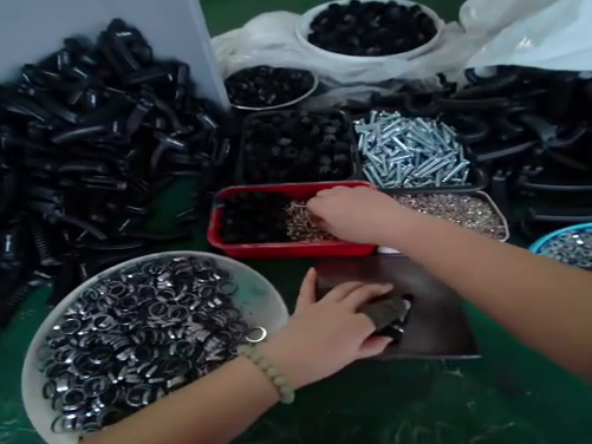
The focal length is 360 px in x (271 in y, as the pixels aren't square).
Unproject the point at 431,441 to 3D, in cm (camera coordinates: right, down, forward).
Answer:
(11.9, 25.6, 31.7)

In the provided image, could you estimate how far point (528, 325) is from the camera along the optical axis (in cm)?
27.3

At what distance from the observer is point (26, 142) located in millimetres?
495

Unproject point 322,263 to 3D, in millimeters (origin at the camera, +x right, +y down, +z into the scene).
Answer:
(32, 69, 448)

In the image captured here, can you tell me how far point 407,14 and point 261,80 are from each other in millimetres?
347

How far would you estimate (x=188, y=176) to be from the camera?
575mm

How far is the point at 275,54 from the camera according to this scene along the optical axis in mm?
661

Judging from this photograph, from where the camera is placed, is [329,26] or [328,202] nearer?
[328,202]

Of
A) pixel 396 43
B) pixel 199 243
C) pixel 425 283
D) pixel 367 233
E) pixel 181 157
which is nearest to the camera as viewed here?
pixel 367 233

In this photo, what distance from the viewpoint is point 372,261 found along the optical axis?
451 millimetres

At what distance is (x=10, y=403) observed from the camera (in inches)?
13.86

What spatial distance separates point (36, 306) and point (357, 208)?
1.364 ft

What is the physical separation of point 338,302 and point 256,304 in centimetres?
12.3

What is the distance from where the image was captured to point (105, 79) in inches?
19.91

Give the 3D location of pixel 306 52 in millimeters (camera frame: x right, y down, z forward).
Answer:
(18, -413, 677)

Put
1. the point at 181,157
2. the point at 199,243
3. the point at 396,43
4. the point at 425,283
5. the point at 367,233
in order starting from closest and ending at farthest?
the point at 367,233
the point at 425,283
the point at 199,243
the point at 181,157
the point at 396,43

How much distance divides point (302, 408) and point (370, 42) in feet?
2.459

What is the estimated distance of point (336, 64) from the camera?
0.675 m

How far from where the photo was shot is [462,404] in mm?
337

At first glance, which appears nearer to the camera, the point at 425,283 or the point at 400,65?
the point at 425,283

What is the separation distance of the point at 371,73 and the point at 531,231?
0.413 m

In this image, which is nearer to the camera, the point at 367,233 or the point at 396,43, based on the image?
the point at 367,233

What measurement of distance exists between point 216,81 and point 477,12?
530mm
